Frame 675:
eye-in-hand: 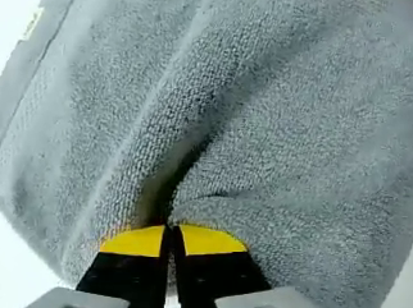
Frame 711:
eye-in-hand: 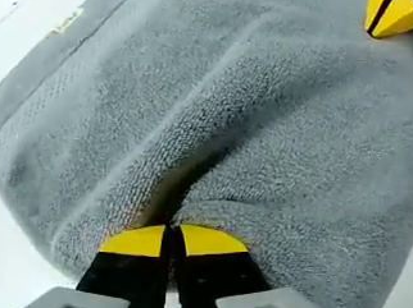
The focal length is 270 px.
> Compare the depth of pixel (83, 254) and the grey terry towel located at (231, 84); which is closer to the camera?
pixel (83, 254)
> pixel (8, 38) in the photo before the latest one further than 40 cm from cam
nope
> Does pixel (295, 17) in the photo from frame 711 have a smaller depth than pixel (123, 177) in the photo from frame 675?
nope
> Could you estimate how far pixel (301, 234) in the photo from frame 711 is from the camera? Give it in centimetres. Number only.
10.4
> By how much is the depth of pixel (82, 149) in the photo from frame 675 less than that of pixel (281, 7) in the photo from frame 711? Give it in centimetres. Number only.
4.0
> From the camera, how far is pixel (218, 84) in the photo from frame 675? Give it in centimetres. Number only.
12.3
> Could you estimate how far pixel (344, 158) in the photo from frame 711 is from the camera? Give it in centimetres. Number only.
12.4
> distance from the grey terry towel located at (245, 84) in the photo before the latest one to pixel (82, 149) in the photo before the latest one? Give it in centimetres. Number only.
10.0
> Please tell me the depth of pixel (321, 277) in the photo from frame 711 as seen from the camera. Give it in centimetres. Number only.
9.3
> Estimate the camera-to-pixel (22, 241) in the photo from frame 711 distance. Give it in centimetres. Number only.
13.6
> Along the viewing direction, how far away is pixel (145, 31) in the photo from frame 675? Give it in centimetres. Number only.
16.0
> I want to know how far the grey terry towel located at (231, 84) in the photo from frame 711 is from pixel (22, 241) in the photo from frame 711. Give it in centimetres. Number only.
15.7
